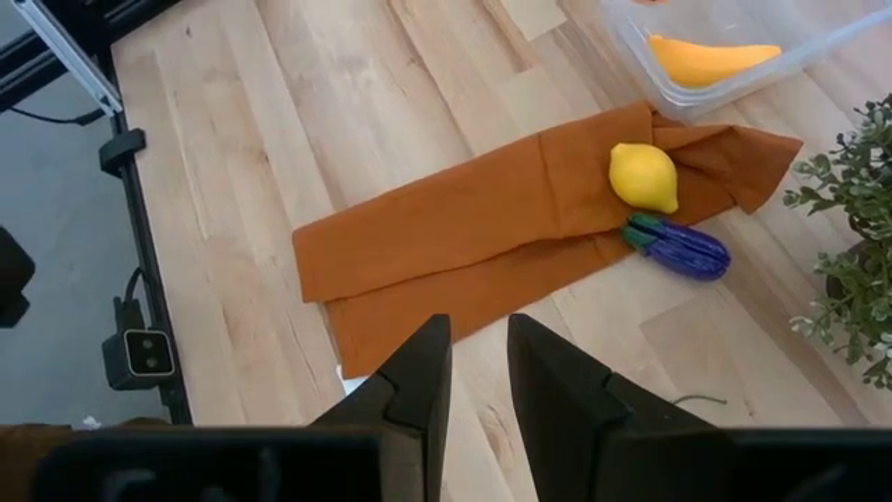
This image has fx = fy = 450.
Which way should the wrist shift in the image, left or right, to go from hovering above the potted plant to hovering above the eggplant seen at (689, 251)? Left.
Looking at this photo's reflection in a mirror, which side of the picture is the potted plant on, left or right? Left.
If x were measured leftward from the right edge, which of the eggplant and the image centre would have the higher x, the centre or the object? The centre.
